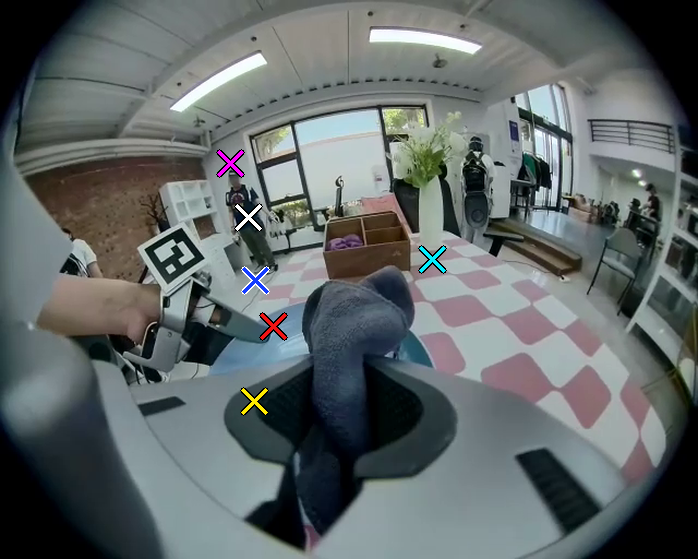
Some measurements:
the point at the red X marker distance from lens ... 231 millimetres
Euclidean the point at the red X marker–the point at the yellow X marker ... 215 millimetres
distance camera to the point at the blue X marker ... 2535 millimetres
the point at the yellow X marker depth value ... 37 millimetres
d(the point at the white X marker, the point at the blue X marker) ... 1001 millimetres
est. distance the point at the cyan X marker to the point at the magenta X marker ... 3979 millimetres
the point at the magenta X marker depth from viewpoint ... 2533 millimetres
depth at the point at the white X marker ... 2194 millimetres
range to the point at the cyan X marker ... 393 millimetres
